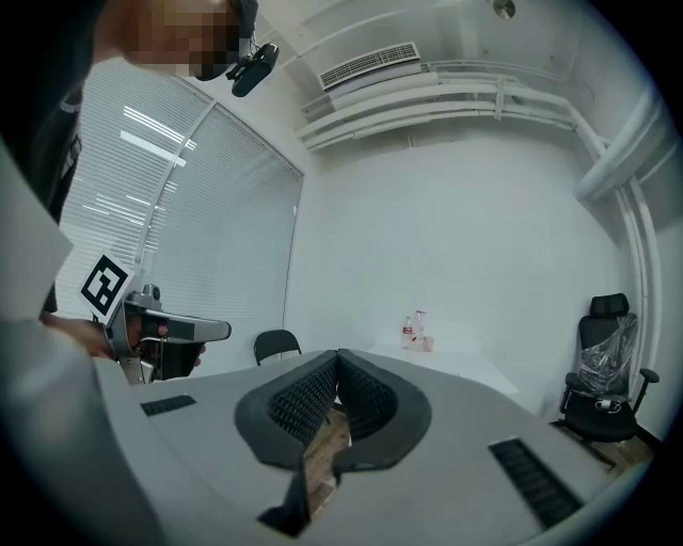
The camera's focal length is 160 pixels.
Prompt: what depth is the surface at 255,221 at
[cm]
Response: 116.8 cm

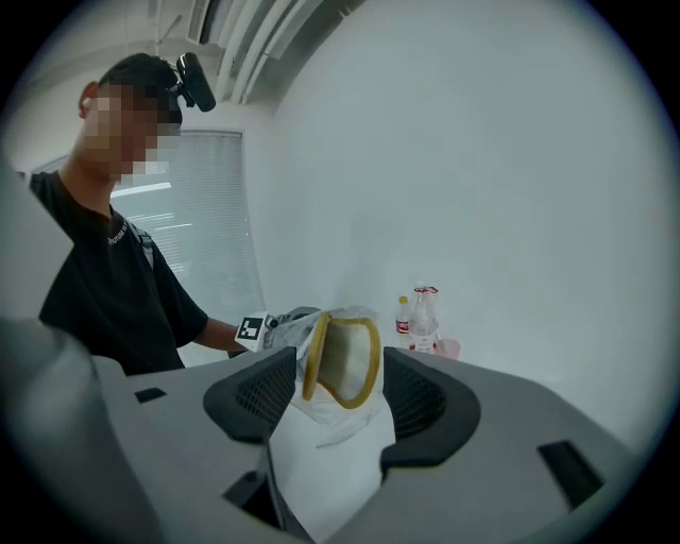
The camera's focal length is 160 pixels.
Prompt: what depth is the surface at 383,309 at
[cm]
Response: 61.4 cm

